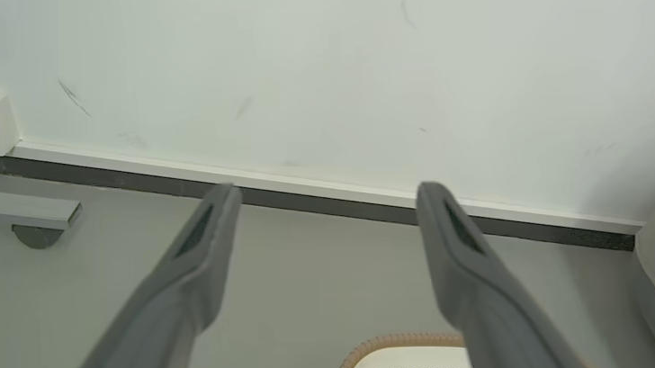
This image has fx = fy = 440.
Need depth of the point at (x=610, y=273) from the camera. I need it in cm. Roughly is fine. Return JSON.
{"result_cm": 79}
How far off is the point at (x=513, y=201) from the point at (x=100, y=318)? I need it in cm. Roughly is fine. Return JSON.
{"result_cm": 68}
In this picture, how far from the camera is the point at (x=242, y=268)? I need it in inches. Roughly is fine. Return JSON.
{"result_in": 27}
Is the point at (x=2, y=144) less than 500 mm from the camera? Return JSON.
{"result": false}
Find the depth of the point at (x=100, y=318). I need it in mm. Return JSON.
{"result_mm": 576}
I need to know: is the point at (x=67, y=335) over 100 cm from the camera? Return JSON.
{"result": false}
